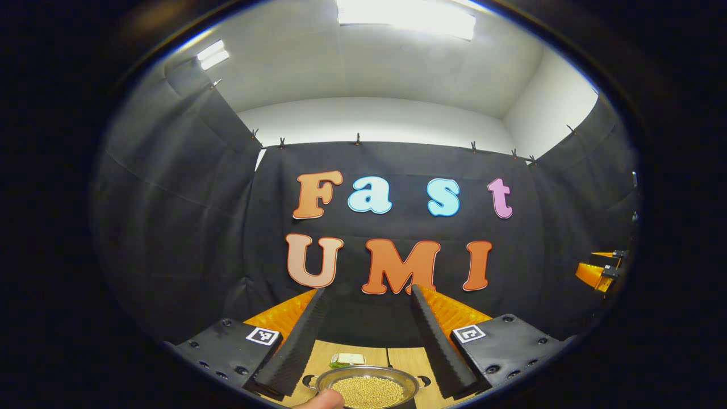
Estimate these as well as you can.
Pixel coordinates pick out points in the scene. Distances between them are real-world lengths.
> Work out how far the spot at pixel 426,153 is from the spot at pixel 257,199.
42.4 in
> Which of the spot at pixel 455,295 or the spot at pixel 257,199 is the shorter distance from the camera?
The spot at pixel 455,295
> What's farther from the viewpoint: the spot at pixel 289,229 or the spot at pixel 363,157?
The spot at pixel 363,157
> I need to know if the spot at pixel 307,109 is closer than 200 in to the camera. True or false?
True
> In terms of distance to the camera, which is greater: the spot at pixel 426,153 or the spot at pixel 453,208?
The spot at pixel 426,153
